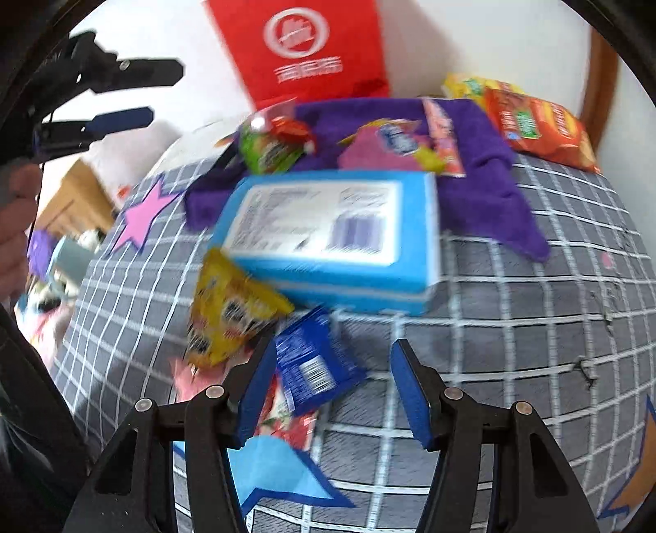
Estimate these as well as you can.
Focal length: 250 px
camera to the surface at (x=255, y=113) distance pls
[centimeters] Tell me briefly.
Maybe 26.9 centimetres.
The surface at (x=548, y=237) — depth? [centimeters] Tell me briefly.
Looks like 17.2 centimetres.
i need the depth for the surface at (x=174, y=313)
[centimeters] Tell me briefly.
That's 21.2 centimetres.
